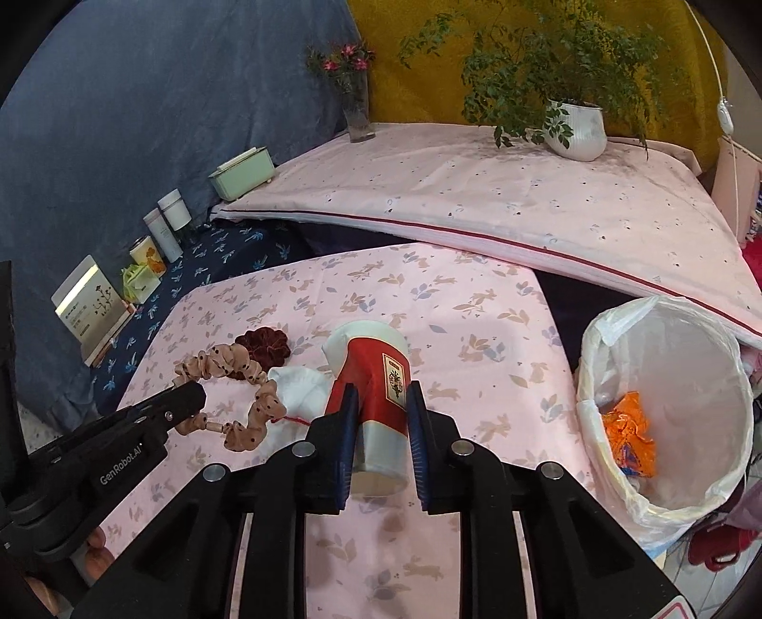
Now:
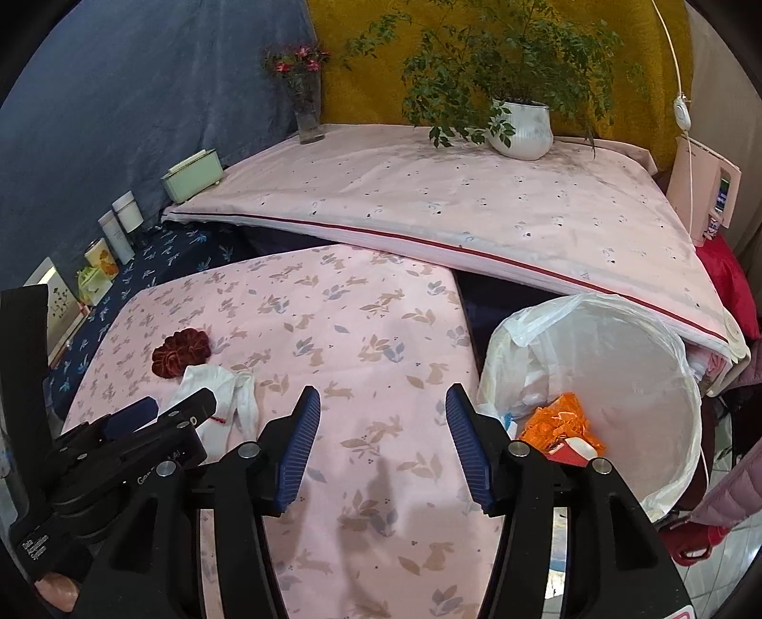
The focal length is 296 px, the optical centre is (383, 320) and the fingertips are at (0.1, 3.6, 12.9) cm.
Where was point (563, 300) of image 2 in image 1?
[640, 302]
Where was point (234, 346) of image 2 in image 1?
[318, 346]
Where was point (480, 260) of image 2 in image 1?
[563, 261]
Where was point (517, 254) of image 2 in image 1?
[599, 257]
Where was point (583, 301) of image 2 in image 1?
[657, 303]
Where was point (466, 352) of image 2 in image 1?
[560, 351]
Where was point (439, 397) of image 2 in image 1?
[543, 396]
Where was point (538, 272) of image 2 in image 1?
[616, 275]
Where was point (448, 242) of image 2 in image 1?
[534, 243]
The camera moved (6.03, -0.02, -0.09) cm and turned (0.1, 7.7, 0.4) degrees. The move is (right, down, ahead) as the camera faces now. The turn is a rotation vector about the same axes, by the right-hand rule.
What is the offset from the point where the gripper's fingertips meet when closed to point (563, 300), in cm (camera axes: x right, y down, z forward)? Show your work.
In image 1: (640, 302)
Lens distortion: too large to triangulate
Depth by eye ≈ 26.9 cm
Right of the camera ≈ 19.0 cm
Down from the camera ≈ -2.1 cm
Offset = (right, down, depth) − fingertips = (19.0, -2.1, 26.9) − (0.1, 3.6, 12.9) = (18.9, -5.7, 14.0) cm
Between the fingers? no
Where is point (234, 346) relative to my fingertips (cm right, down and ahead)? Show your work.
In image 1: (318, 346)
Lens distortion: too large to triangulate
Depth by eye ≈ 32.1 cm
Right of the camera ≈ -17.8 cm
Down from the camera ≈ 3.1 cm
Offset = (right, down, depth) − fingertips = (-17.8, 3.1, 32.1) − (0.1, 3.6, 12.9) = (-17.9, -0.5, 19.2) cm
Between the fingers? no
